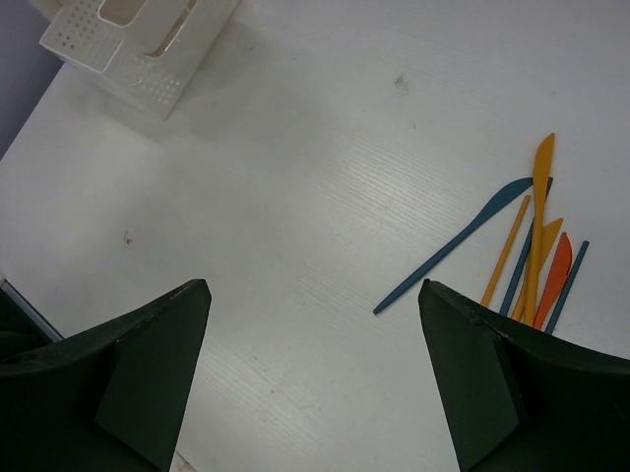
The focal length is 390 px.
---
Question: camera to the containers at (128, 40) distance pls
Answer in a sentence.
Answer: Its depth is about 36.3cm.

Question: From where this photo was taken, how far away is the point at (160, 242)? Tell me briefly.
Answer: Approximately 44.4cm.

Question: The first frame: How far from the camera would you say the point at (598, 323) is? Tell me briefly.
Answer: Close to 30.1cm.

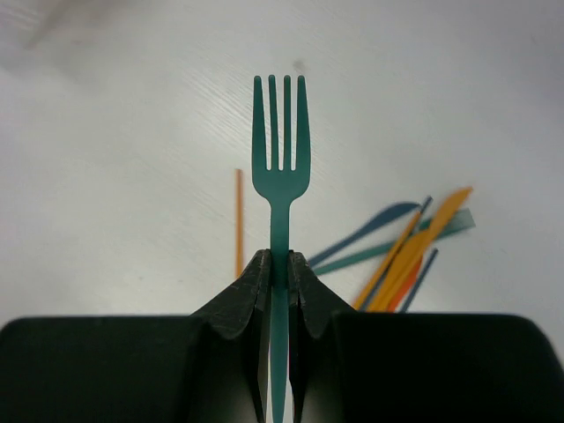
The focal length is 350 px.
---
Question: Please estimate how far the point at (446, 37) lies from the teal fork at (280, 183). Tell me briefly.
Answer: Around 32.3cm.

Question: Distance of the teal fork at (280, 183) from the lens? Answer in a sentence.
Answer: I'd estimate 13.8cm.

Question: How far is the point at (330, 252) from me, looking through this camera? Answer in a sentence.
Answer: The camera is 33.5cm from the point at (330, 252).

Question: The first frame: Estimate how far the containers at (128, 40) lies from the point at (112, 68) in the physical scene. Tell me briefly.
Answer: approx 4.5cm

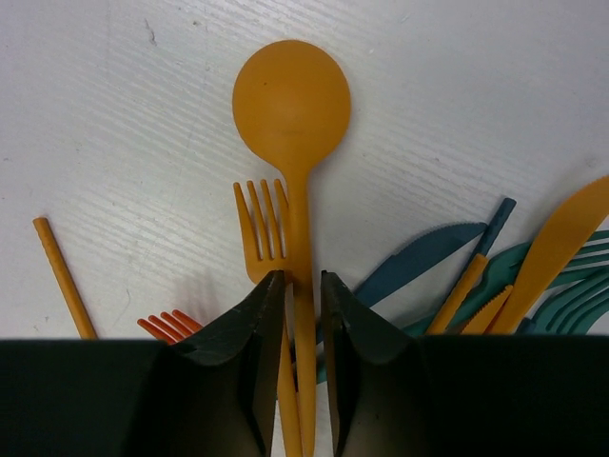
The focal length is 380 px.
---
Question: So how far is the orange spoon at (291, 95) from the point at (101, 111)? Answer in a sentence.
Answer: My estimate is 7.4cm.

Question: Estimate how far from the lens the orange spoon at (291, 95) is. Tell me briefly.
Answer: Close to 12.4cm.

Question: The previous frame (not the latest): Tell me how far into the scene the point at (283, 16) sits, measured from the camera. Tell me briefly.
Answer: 36.0cm, roughly.

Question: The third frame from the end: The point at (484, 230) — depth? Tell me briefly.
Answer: Around 34.3cm.

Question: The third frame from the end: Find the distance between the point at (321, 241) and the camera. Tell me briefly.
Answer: Looks like 38.5cm.

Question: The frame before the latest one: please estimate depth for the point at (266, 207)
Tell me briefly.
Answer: Somewhere near 34.0cm.

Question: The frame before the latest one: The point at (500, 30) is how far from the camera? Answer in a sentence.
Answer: I'd say 35.4cm.

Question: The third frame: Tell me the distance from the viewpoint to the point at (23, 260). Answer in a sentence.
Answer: The camera is 16.0cm from the point at (23, 260).

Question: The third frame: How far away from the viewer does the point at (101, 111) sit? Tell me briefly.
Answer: Roughly 14.1cm from the viewpoint.

